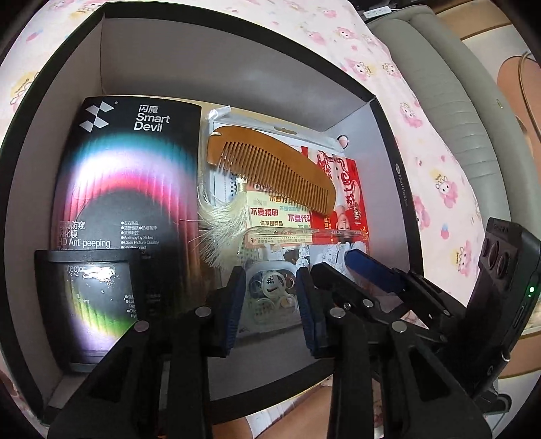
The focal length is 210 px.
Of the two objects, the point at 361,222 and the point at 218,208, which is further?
the point at 361,222

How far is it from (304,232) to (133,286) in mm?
133

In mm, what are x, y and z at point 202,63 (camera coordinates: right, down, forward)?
(-58, -137, 136)

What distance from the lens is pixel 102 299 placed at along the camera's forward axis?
8.4 cm

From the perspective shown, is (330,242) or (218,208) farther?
(330,242)

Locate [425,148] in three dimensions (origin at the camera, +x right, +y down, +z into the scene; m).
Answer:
(0.391, -0.182, 0.389)

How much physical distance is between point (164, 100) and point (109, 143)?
0.06 metres

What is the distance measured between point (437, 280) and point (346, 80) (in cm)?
40.5

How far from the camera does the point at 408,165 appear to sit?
0.38m

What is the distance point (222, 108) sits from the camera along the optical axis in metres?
0.16

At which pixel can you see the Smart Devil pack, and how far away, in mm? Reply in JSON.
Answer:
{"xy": [128, 176], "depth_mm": 107}

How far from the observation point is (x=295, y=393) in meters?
0.07

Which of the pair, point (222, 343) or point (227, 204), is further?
point (227, 204)

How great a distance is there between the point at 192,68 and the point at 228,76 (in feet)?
0.12

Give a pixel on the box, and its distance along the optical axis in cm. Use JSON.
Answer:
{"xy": [236, 70], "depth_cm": 15.3}

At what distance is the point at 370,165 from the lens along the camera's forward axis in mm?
222

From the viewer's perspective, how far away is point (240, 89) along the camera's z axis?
17.9 centimetres

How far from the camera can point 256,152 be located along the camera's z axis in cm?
15.7

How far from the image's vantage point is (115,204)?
0.10m
